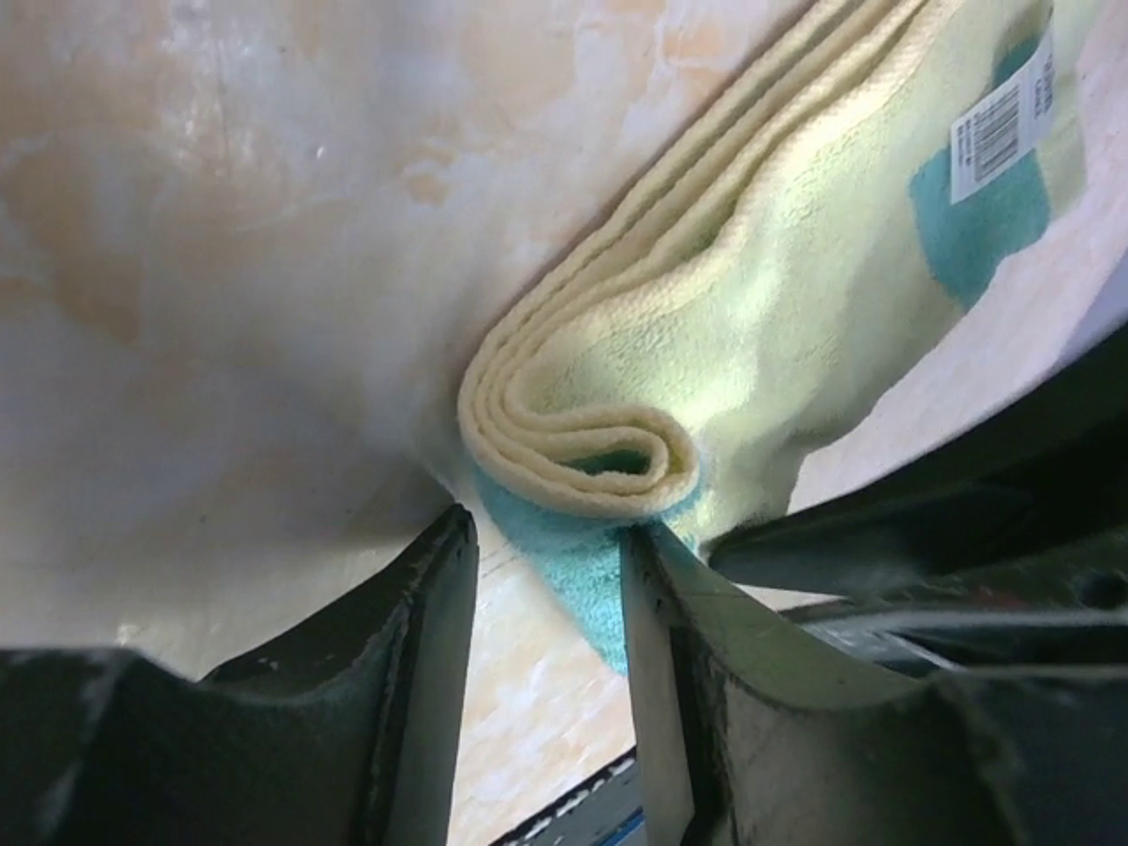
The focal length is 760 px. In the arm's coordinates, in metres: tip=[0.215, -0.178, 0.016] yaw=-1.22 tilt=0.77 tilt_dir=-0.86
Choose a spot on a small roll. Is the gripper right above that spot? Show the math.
Small roll: at (586, 432)
Going straight down, the gripper lands at: (543, 521)
Error right in the image ≈ 0.001 m
Error up in the image ≈ 0.026 m
Image right, in the arm's axes = (cos(yaw), sin(yaw)) = (cos(-1.22), sin(-1.22)) = (0.344, -0.939)
Image up, in the arm's axes = (-sin(yaw), cos(yaw)) = (0.939, 0.344)
Move = error right × image right + error up × image up = 0.001 × (0.344, -0.939) + 0.026 × (0.939, 0.344) = (0.025, 0.008) m
Goal = tip + move = (0.215, -0.178) + (0.025, 0.008) = (0.240, -0.170) m
Length of the move = √(0.025² + 0.008²) = 0.026 m
Lined up (within 0.02 m)? 0.026 ≥ 0.02, so no
